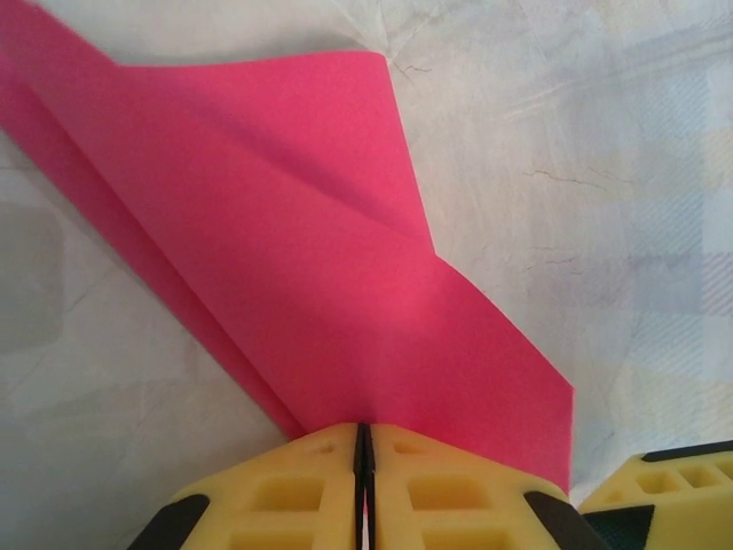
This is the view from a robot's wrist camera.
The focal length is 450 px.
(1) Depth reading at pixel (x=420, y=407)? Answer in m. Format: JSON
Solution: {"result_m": 0.104}
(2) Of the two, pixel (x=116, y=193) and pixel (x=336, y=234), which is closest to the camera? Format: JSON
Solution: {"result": "pixel (x=116, y=193)"}
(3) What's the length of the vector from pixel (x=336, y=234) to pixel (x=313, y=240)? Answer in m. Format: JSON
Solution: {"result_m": 0.006}
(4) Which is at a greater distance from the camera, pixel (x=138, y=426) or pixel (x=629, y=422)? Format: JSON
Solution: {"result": "pixel (x=629, y=422)"}
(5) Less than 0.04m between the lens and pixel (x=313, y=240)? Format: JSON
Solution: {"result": false}
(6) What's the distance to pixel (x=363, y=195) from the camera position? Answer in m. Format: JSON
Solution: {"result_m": 0.098}
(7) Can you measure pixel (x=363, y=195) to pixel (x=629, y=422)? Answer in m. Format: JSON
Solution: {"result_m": 0.198}
